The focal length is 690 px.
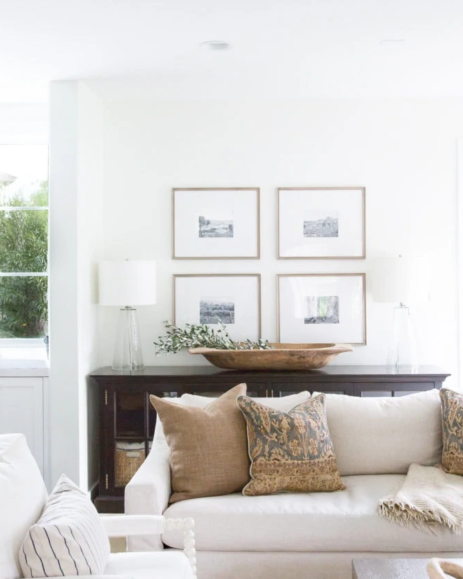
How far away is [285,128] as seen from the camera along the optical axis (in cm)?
462

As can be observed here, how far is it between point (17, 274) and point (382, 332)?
2.51 m

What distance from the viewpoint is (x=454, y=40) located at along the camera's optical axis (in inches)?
137

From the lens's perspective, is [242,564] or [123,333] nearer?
[242,564]

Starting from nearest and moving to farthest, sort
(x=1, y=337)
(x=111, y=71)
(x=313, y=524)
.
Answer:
(x=313, y=524), (x=111, y=71), (x=1, y=337)

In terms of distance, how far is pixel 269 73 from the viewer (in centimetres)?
399

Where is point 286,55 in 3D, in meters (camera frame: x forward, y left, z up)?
(3.68, -0.29, 1.24)

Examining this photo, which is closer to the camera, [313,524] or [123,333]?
[313,524]

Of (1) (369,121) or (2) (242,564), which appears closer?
(2) (242,564)

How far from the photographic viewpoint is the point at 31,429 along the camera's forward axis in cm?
425

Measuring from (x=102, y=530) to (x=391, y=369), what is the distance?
99.1 inches

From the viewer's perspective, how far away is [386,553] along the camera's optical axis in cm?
270

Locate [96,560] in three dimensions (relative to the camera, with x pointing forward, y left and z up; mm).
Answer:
(1987, 392, -788)

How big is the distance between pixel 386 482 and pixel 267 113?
2.61 m

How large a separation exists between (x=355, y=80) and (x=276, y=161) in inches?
29.8

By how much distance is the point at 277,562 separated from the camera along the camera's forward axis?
8.95 feet

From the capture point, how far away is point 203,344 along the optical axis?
4403 mm

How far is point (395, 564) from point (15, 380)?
109 inches

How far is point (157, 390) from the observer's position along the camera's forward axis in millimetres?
4128

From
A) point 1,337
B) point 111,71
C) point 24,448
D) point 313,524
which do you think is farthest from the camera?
point 1,337

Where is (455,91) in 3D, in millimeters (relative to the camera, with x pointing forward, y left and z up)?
(4401, -1428, 1262)

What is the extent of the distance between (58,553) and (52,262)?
8.04ft

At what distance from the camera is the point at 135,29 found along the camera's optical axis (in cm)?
330
